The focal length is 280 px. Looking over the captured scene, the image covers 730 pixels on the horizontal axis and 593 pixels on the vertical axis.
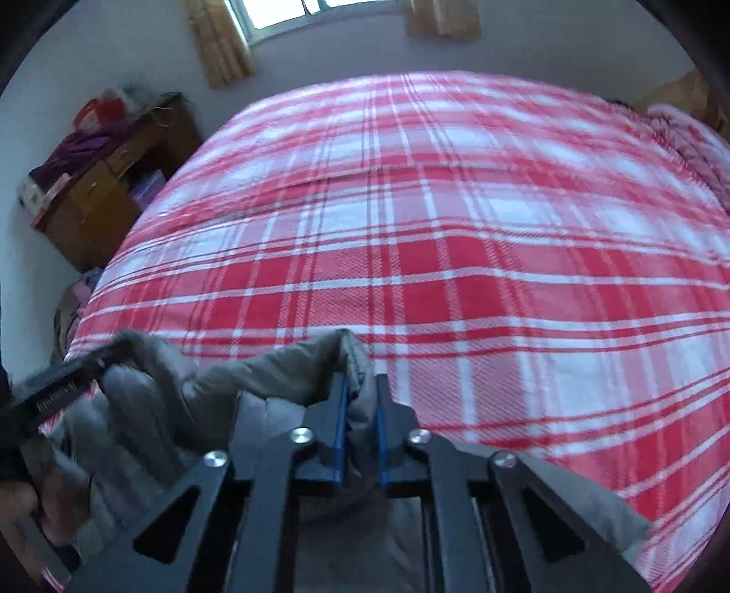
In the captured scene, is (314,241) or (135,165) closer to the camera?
(314,241)

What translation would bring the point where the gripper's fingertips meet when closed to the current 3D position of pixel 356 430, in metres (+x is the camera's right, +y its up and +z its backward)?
(-0.001, -0.009, 0.027)

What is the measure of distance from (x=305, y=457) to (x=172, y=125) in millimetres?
2080

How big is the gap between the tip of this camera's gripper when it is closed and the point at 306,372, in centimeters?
2.6

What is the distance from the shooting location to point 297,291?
224 mm

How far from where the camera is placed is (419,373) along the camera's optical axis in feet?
0.554

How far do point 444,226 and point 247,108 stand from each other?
0.917 meters

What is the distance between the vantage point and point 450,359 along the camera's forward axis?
0.555 ft

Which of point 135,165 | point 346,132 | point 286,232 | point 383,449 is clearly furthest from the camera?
point 135,165

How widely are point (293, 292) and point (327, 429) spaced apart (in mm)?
155

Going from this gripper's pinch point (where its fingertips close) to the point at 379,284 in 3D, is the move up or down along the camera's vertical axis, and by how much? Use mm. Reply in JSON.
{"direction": "up", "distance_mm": 57}

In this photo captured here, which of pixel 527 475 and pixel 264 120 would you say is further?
pixel 264 120

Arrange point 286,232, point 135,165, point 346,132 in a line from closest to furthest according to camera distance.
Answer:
point 286,232 < point 346,132 < point 135,165

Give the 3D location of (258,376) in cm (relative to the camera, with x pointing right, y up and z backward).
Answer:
(-4.9, -3.3, -13.4)

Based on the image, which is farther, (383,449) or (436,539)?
(383,449)

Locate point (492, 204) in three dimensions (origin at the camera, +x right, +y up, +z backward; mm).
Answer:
(133, 105, -235)

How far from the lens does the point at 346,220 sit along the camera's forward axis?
259mm

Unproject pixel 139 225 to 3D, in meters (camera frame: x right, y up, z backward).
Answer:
(-0.424, 0.169, -0.410)

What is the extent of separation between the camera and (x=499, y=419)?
0.142m

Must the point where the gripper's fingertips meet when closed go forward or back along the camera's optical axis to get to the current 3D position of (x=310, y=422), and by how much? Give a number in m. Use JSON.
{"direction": "back", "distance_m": 0.040}

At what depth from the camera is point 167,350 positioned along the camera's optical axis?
0.162m

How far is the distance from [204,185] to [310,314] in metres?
0.375

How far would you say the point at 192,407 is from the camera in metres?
0.137

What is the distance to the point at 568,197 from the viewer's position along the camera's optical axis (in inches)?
8.88

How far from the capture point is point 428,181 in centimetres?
27.0

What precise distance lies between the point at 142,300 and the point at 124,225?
1301mm

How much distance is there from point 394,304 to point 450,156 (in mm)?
227
